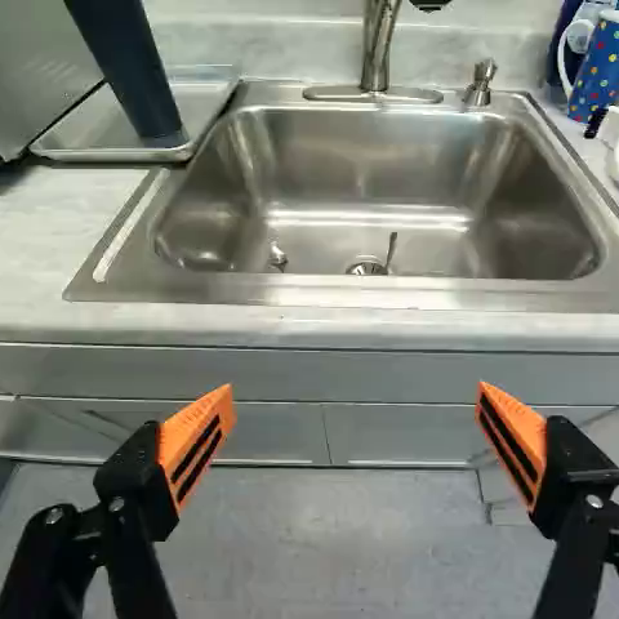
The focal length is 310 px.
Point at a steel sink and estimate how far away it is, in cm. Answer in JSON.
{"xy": [373, 195], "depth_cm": 66.7}
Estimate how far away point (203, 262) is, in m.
0.425
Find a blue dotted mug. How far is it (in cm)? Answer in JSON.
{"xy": [613, 63], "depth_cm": 45.5}
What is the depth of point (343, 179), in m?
0.643
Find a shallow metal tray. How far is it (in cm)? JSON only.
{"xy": [199, 102], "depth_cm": 54.9}
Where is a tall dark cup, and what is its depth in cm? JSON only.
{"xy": [125, 63], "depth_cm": 39.2}
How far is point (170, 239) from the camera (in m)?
0.381
